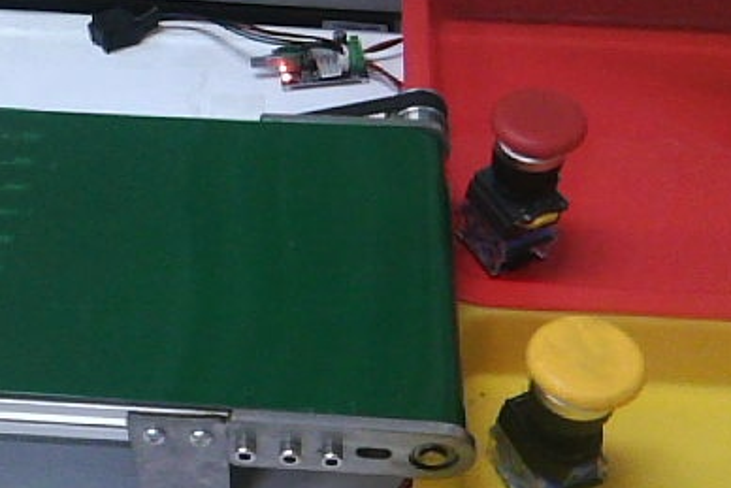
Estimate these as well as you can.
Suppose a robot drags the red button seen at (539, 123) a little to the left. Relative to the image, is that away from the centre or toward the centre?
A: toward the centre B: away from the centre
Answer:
A
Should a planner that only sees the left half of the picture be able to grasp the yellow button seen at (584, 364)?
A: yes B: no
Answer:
B
